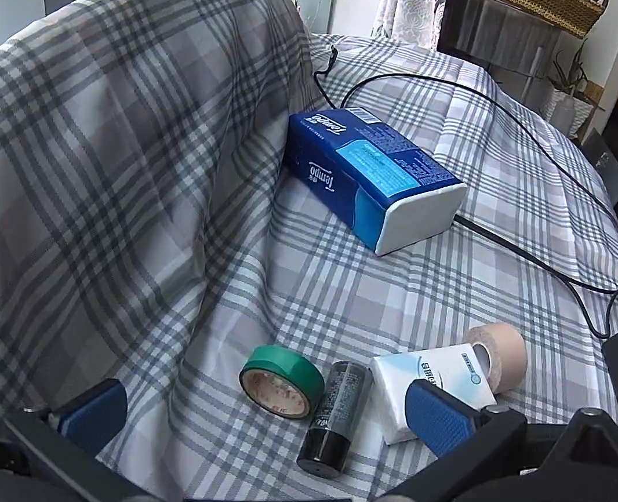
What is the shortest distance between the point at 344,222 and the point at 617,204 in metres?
0.932

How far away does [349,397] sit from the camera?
24.3 centimetres

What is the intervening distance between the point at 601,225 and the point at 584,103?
2.327 feet

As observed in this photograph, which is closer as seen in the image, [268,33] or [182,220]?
[182,220]

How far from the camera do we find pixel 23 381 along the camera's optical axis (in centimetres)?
16.9

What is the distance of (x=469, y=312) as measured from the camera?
1.105ft

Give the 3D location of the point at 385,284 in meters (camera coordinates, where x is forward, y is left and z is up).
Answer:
(0.347, -0.062, -0.026)

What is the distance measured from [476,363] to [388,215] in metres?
0.130

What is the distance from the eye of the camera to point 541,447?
0.277 feet

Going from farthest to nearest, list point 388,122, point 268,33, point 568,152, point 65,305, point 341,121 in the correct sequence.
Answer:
point 568,152 > point 388,122 > point 341,121 > point 268,33 > point 65,305

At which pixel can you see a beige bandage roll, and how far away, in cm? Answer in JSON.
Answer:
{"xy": [500, 360], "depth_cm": 25.3}

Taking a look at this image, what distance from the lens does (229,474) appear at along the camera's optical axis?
0.720 ft

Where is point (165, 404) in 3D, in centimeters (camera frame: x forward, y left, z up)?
(22.4, 8.0, -8.6)

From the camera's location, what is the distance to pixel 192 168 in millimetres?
273

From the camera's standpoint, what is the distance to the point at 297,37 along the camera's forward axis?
1.471ft

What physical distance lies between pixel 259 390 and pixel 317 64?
19.69 inches

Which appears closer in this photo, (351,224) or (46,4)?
(46,4)

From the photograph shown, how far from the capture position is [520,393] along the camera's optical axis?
28.5 cm
